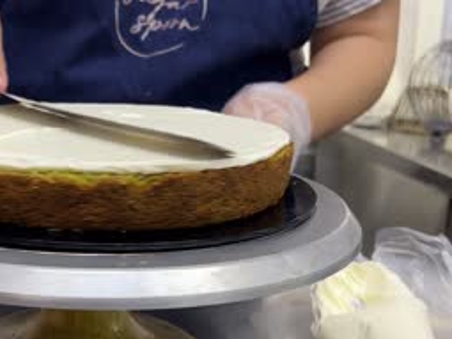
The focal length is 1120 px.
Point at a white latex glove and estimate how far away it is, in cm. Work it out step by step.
Location: (275, 110)
Edge pixels: (238, 93), (311, 128)
Size in the image = √((311 − 238)² + (128 − 93)²) = 81 px
Actual size ≈ 6.3 cm
Distance = focal length × actual size / size in the image = 1120 × 6.3 / 81 = 87.1 cm
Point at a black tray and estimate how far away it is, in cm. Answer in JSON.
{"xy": [85, 240], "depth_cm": 58.0}
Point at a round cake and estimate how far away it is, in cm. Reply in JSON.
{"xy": [93, 169], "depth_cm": 58.4}
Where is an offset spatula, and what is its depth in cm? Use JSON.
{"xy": [96, 121], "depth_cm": 67.4}
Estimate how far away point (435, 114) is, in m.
1.42
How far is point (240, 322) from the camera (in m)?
0.80
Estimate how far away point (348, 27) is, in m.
1.00
